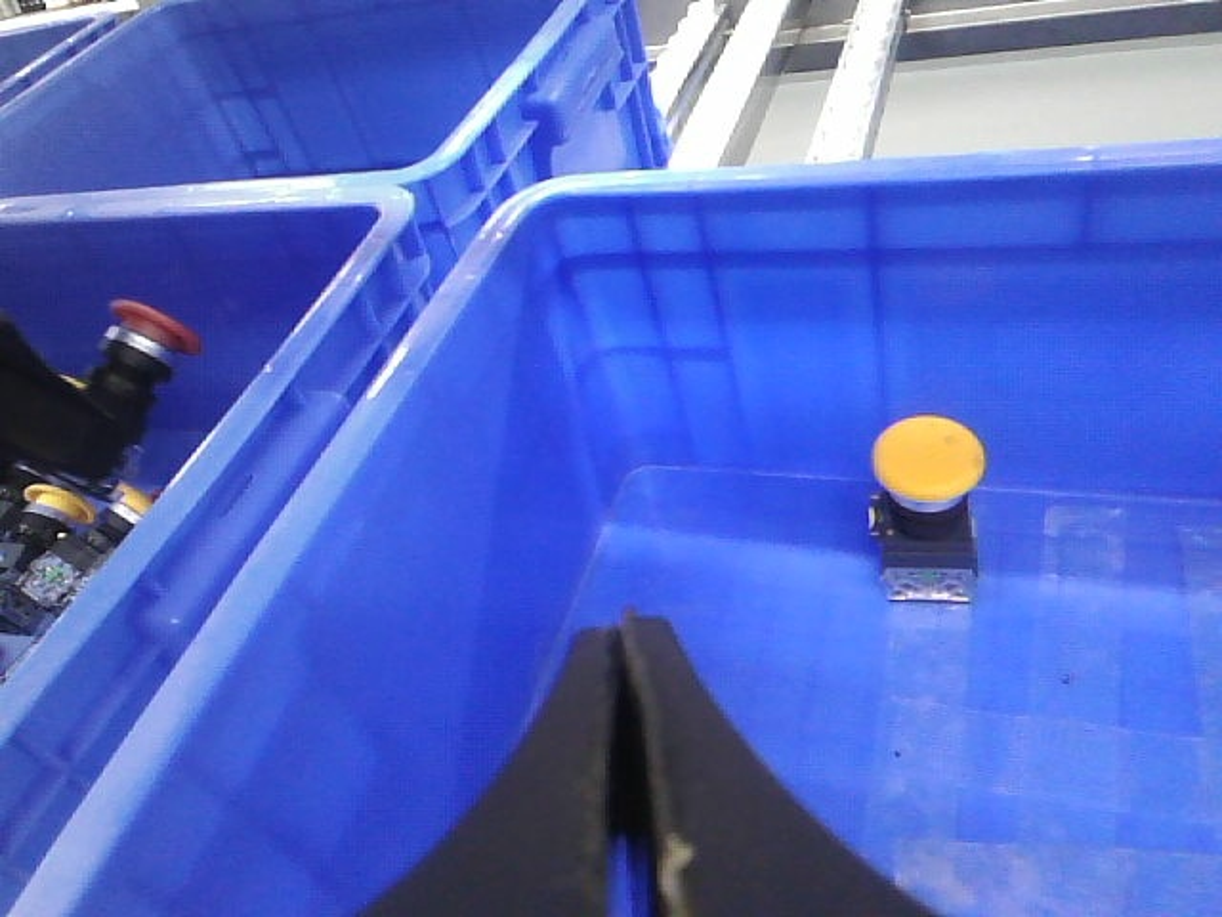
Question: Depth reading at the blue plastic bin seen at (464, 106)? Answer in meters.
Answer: ~0.671m.

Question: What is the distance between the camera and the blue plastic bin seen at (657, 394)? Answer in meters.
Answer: ~0.421m.

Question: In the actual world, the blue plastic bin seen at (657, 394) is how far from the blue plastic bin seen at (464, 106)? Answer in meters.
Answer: ~0.355m.

